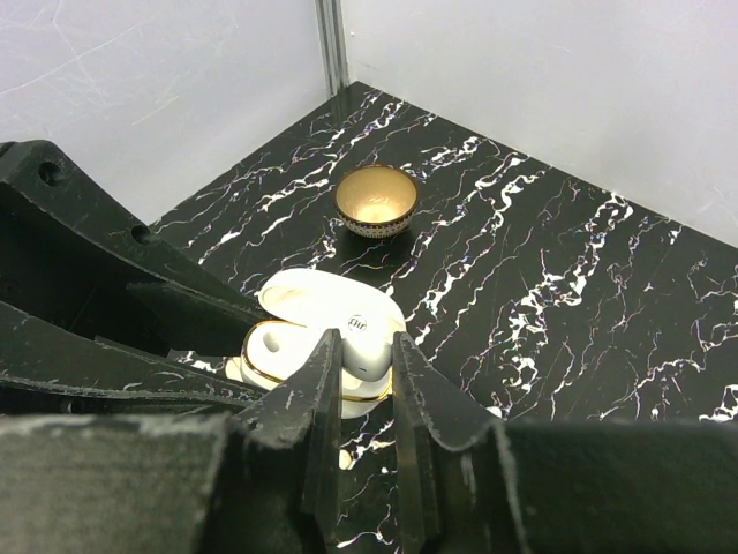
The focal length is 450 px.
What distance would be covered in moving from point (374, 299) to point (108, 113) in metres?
0.58

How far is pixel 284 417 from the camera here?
80 millimetres

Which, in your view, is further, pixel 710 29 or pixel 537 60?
pixel 537 60

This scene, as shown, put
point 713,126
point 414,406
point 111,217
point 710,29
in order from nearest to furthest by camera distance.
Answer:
point 414,406, point 111,217, point 710,29, point 713,126

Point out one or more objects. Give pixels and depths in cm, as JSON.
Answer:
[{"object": "case", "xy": [328, 297], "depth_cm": 16.1}]

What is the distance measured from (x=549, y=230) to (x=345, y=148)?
0.34 meters

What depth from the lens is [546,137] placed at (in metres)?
0.67

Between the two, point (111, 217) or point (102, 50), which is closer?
point (111, 217)

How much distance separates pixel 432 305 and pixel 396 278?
0.198 feet

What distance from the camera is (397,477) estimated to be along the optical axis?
1.446ft

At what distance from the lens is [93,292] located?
165 mm

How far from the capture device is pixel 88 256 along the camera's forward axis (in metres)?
0.15

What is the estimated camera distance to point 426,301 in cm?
55.8

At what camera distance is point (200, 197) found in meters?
0.68

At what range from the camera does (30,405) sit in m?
0.13

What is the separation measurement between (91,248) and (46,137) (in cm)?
51.2

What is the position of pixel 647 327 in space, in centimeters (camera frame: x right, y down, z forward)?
(32.2, 5.3, 52.6)

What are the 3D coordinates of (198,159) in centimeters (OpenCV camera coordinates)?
(-27.4, -19.2, 70.7)
